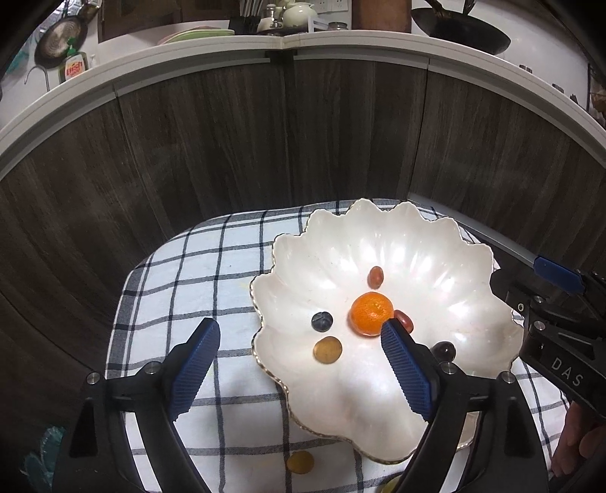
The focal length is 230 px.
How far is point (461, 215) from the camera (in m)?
0.462
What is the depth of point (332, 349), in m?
0.202
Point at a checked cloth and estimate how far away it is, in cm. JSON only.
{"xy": [238, 435], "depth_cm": 16.4}
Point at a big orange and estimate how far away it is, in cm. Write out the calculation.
Pixel: (371, 310)
Opposite edges: (356, 331), (384, 295)
Span in pixels = √((384 - 356)² + (331 - 295)²) = 46 px
Physical span ≈ 4.5 cm
Depth = focal length · physical span / span in pixels = 230 · 4.5 / 46 = 22.5 cm
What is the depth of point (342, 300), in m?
0.264
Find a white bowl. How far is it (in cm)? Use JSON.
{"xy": [352, 399], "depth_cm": 18.1}
